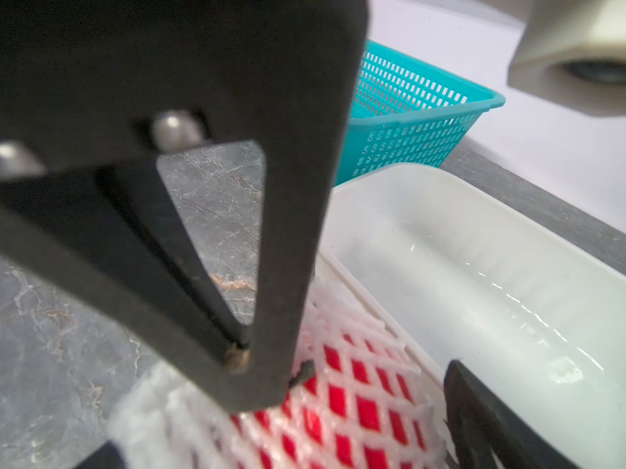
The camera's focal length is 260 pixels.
* **hand-cam up/down offset from the gripper axis to the basket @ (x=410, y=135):** Up by 0.048 m.
* **tool tip to the white tray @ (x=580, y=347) along axis:** 0.074 m.
* **lateral correction for the white tray:** Right.
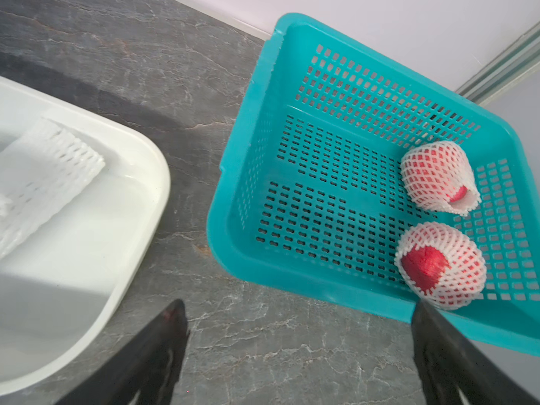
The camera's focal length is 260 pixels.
* **tool tip to the white plastic tub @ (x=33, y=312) along axis:** 0.063 m.
* **lateral correction for the white plastic tub:** Left.
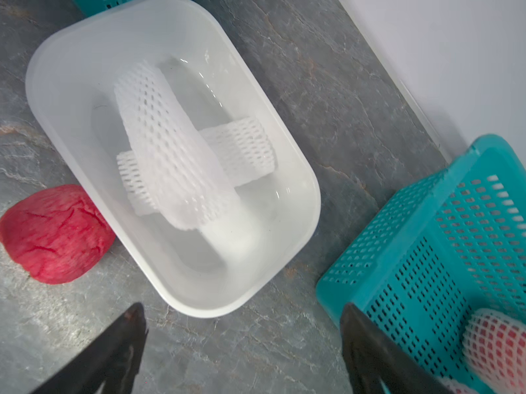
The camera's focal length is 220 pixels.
* **tool tip to the white plastic tub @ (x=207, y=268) along axis:** 0.114 m.
* **lateral correction for the white plastic tub:** Left.
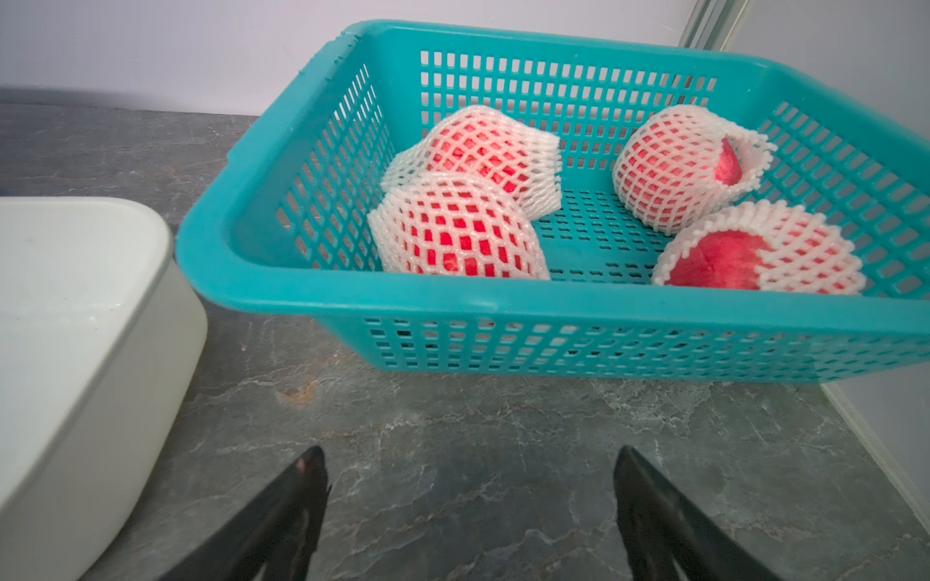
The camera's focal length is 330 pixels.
* **tool tip to the basket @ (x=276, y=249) along axis:** 0.052 m.
* **lateral correction for the basket:** Left.
